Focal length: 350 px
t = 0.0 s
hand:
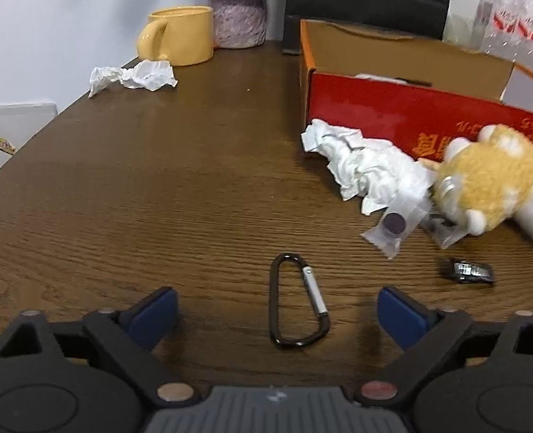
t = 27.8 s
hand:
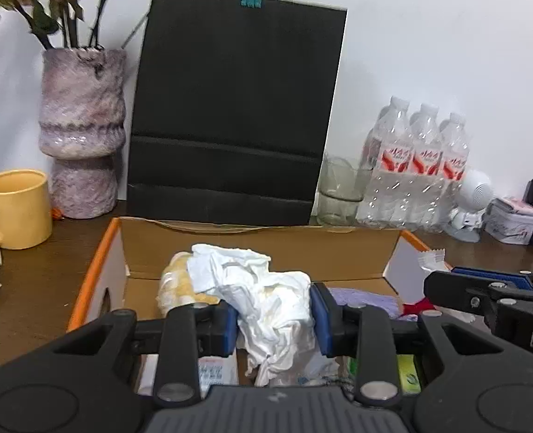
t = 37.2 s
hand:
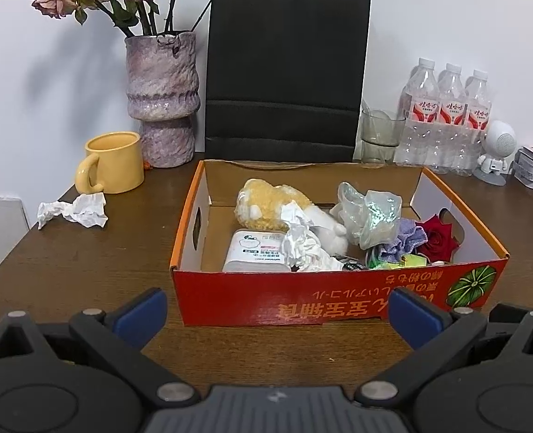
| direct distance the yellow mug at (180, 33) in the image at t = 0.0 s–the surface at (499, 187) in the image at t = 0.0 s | 16.4 inches |
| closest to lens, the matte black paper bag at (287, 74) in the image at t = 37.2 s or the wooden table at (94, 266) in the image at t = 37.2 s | the wooden table |
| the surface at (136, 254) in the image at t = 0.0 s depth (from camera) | 7.4 inches |
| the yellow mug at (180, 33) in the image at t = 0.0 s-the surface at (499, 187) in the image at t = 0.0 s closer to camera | the surface at (499, 187) in the image at t = 0.0 s |
